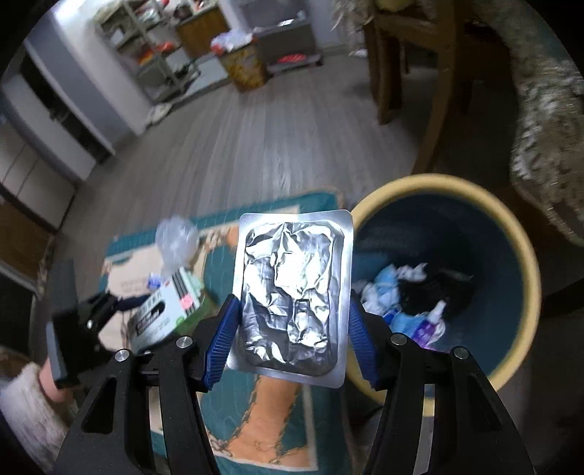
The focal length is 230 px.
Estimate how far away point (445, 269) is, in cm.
30.1
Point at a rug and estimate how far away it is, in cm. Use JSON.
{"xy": [270, 420], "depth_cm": 18.9}
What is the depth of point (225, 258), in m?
0.301
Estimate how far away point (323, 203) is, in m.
0.303
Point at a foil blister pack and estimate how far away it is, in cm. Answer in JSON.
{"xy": [292, 296], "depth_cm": 10.9}
